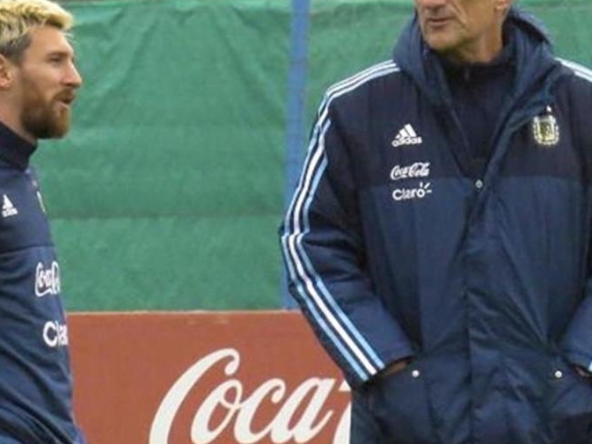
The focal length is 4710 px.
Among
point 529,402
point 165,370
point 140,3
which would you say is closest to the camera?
point 529,402

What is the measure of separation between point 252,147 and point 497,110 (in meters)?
19.0

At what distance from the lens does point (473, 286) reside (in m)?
9.65

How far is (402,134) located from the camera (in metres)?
9.90

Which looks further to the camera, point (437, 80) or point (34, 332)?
point (34, 332)

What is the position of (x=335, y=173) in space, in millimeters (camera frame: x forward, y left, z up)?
(10032, -84, 103)

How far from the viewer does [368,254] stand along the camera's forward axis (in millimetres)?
10026

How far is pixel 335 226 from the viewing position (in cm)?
1004

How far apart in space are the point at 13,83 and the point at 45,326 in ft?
2.43

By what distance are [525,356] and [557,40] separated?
1975 centimetres

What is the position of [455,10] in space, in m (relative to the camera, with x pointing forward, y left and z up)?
(9.83, -0.33, 0.44)

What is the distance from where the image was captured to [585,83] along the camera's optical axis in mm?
10030

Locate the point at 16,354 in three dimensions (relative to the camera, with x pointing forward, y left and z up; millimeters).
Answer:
(12346, 734, -349)

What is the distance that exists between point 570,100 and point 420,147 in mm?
363

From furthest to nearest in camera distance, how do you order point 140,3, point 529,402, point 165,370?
point 140,3, point 165,370, point 529,402

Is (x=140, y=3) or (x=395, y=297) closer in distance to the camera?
(x=395, y=297)

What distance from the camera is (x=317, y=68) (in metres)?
29.1

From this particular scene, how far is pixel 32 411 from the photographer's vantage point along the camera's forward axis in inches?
487

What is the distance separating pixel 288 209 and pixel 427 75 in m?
0.54

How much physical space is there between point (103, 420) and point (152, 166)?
7.76 meters

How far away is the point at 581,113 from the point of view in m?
9.99

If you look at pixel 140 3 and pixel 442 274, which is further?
pixel 140 3

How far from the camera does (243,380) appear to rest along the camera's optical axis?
21.4 metres
